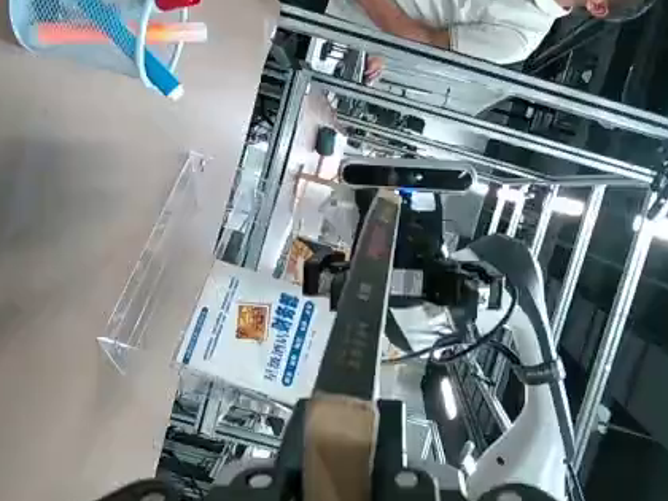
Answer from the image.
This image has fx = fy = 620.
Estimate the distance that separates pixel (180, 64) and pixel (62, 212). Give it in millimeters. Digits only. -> 287
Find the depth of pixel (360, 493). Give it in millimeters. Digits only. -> 113
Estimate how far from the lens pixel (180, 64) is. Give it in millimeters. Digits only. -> 815
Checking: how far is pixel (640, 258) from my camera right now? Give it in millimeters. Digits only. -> 1859
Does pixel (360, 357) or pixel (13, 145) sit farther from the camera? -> pixel (13, 145)
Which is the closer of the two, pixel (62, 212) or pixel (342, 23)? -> pixel (62, 212)
